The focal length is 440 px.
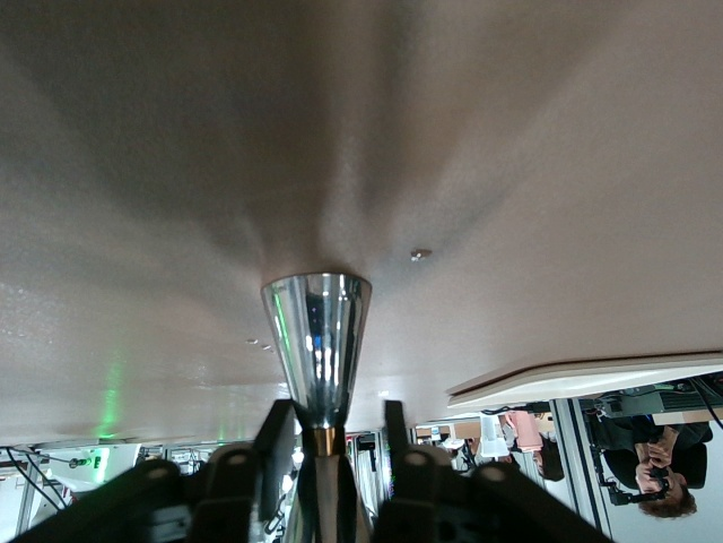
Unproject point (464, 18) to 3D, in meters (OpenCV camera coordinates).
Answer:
(0.014, -0.036, 0.060)

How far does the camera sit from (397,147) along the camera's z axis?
0.285 ft

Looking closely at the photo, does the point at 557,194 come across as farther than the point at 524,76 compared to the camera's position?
Yes

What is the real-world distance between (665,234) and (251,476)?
0.466 ft

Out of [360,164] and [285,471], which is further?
[285,471]

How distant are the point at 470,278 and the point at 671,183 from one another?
0.231 feet

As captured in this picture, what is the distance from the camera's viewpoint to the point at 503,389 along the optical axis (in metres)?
0.455

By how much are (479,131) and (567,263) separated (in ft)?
0.294

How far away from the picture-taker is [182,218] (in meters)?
0.106

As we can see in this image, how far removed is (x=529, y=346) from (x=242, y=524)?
0.850 ft

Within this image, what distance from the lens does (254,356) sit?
10.33 inches

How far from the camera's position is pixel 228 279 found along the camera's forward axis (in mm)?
143

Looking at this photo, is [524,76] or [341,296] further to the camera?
[341,296]

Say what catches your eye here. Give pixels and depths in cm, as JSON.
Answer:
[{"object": "shiny metal cone", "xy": [319, 341], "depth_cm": 14.5}]

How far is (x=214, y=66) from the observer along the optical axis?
0.065 m

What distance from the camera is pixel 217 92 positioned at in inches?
2.77

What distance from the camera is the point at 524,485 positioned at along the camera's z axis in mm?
105

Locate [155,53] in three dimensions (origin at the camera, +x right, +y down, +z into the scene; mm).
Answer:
(-31, -33, 64)
